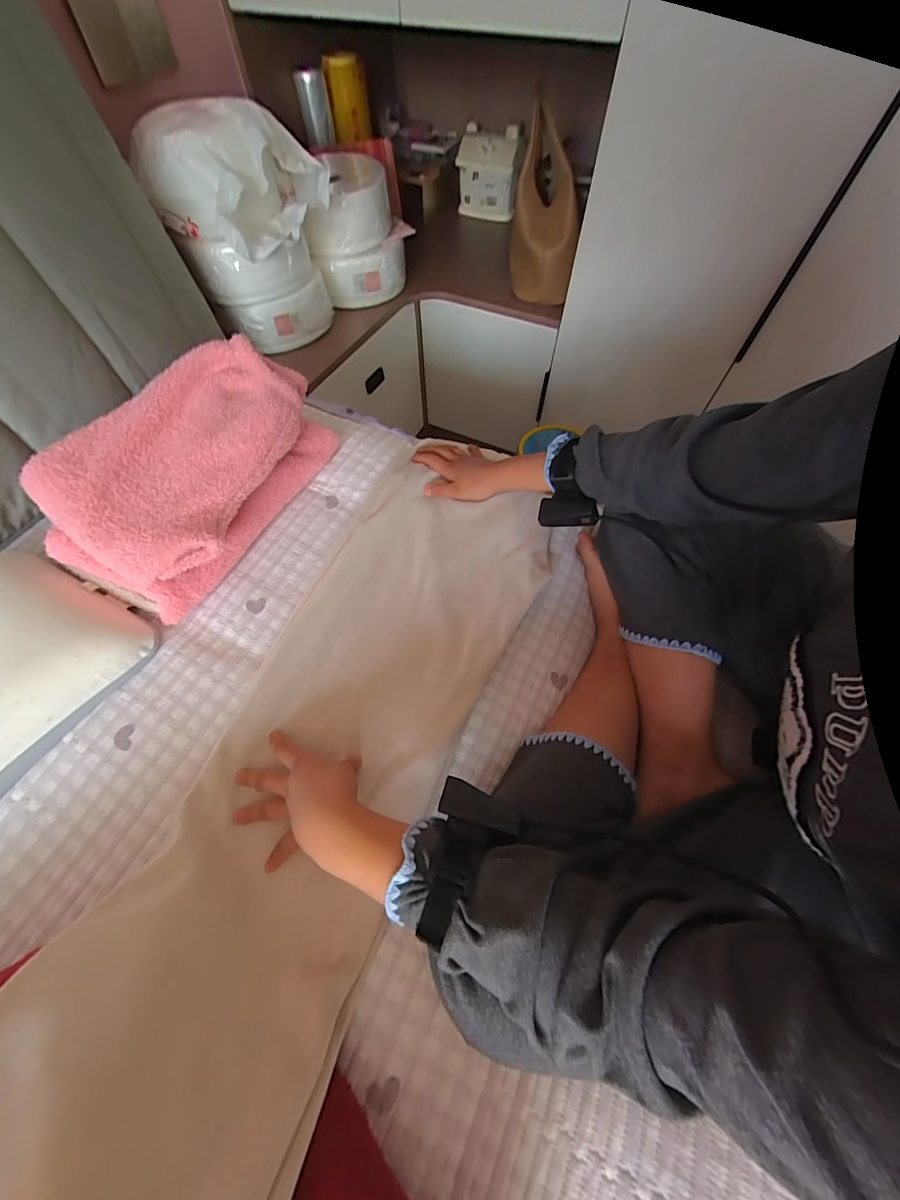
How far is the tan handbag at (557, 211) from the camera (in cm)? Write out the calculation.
Edges: (546, 103), (522, 302)
Real span ≈ 44.0 cm
Apparent span = sqrt((546 - 522)^2 + (302 - 103)^2) = 200 px
Focal length ≈ 400 px
Distance from the camera = focal length * real span / apparent span = 400 * 44.0 / 200 = 88.0 cm
